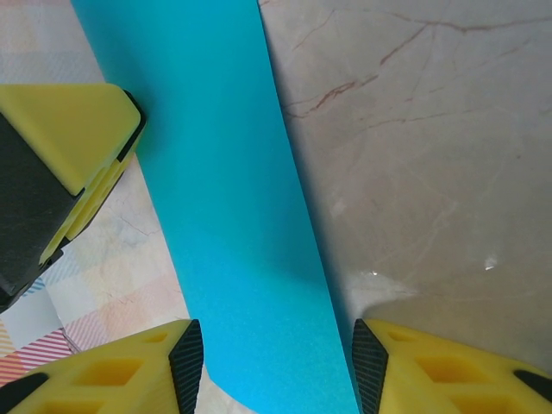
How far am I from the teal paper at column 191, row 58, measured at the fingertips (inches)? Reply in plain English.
The gap from the gripper tips to the teal paper at column 191, row 58 is around 3.4 in.
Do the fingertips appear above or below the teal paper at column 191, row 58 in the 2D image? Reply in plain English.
In the 2D image, the fingertips are below the teal paper at column 191, row 58.
